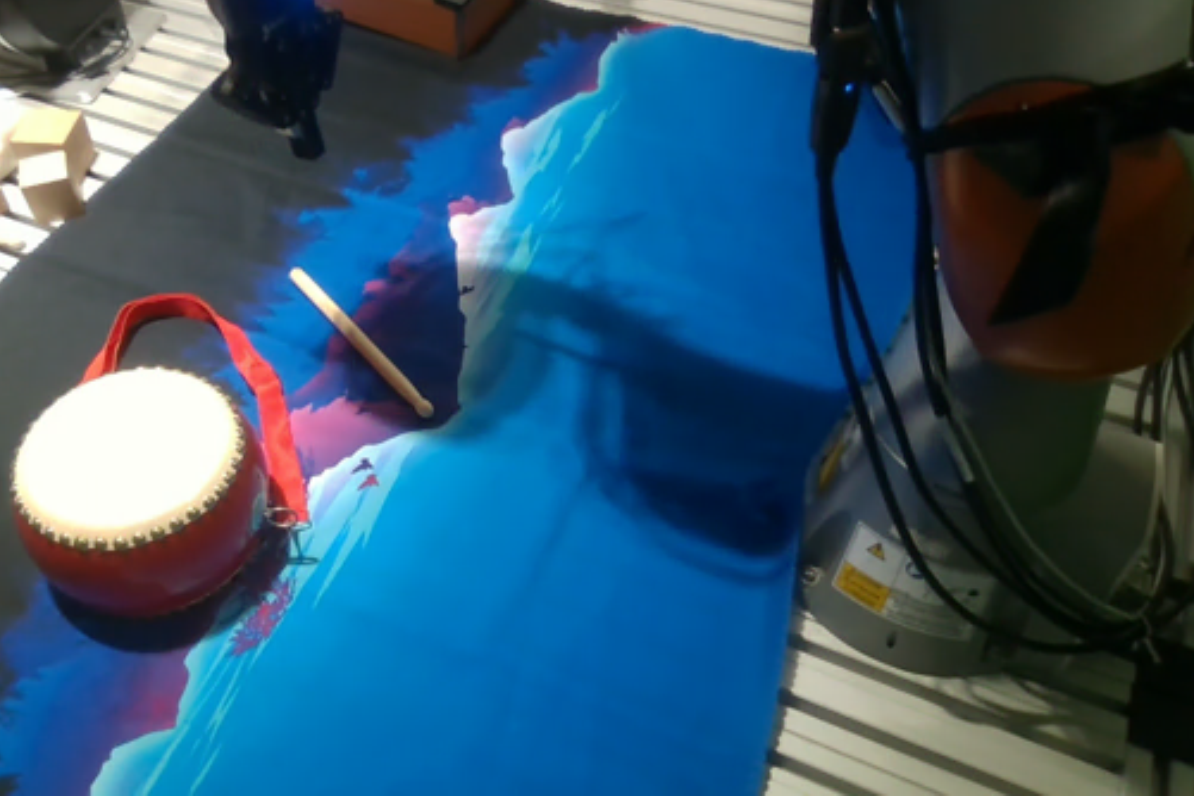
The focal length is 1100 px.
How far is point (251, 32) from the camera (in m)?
0.73
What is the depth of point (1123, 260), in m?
0.47
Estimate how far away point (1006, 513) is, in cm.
64.8
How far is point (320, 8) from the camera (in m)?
0.79
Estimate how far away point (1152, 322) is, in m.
0.47
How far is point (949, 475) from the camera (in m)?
0.66
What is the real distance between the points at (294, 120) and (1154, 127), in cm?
53.6
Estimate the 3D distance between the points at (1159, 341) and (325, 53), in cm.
56.2
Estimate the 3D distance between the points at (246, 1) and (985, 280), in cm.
47.4
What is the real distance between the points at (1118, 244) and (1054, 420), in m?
0.10
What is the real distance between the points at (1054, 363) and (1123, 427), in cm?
5.4
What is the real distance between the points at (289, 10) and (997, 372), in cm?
48.1
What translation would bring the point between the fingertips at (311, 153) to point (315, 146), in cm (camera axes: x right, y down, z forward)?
0.4, -0.5, -0.4
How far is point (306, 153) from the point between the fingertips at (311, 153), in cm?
1.5
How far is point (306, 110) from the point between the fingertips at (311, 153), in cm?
3.7
